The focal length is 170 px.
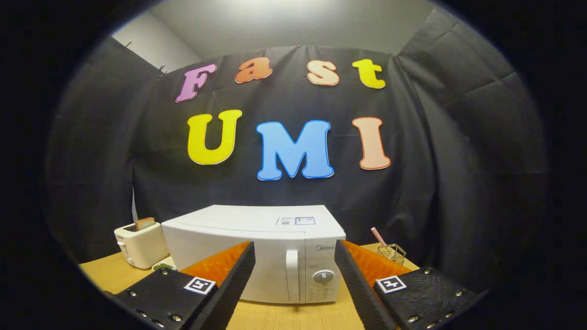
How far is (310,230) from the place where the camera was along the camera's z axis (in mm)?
276

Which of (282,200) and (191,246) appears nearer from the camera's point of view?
(191,246)

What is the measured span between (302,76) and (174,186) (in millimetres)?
921

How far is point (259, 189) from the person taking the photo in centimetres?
72.6

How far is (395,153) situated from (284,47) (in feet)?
3.177

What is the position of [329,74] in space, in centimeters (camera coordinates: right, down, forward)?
(18.5, -56.4, 79.4)

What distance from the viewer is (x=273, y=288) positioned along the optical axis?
248 millimetres

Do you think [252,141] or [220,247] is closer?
[220,247]

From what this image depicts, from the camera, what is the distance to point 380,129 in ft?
2.412

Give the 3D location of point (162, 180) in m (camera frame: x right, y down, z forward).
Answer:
(-0.705, 0.081, 0.724)

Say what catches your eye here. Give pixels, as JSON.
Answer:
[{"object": "wooden table", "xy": [287, 326]}, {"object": "flat textured mounting plate", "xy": [164, 297]}]

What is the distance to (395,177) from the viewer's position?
2.273 feet

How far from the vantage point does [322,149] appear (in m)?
0.735

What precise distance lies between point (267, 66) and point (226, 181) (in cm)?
74.7

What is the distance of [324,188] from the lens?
717 millimetres

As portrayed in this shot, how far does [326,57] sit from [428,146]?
79.3 cm

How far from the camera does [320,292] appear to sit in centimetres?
24.5
